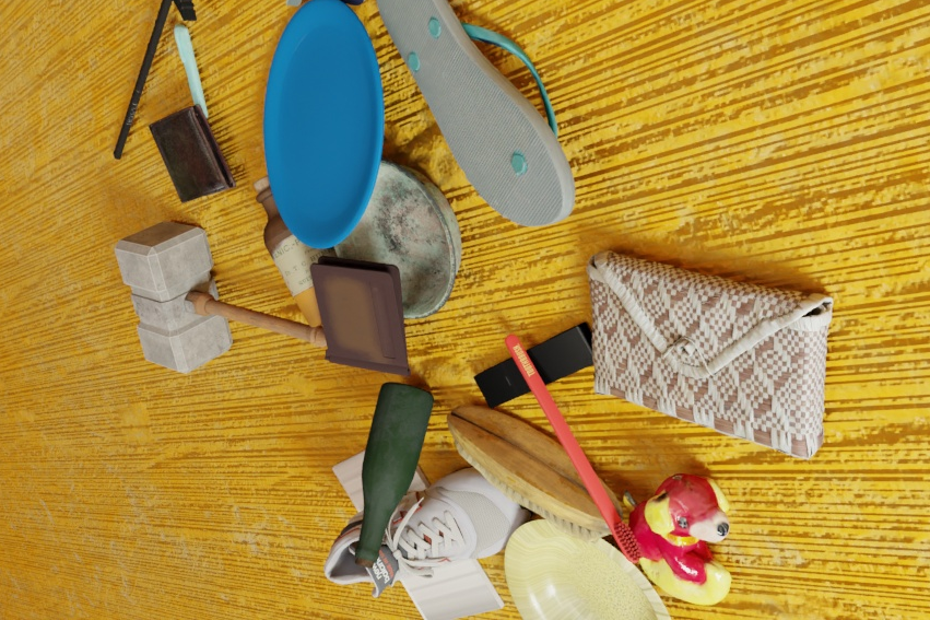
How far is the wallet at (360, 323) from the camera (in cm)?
94.3
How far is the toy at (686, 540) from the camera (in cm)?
81.7
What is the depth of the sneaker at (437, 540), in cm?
100.0
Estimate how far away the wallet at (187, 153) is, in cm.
111.2
